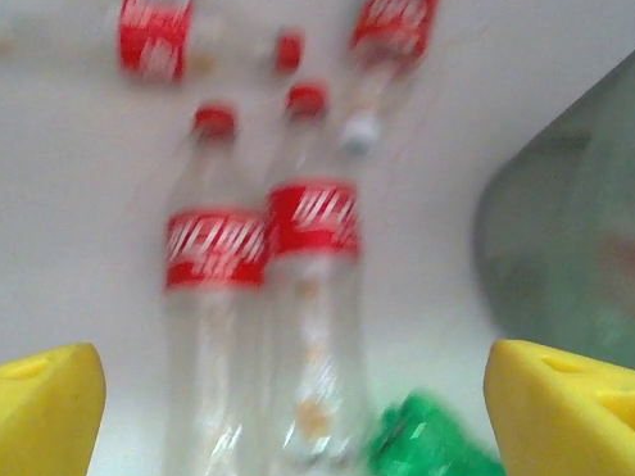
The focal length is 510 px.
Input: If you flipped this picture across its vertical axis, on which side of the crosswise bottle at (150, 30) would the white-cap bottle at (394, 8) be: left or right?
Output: left
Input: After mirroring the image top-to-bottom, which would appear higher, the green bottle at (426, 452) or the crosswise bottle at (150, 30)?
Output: the green bottle
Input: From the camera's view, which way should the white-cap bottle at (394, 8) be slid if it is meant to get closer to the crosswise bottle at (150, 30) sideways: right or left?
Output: left
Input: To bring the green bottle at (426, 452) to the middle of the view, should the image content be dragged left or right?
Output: left
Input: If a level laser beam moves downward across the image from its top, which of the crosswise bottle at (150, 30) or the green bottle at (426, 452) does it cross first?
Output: the crosswise bottle
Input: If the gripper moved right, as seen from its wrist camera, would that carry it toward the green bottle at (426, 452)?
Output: yes
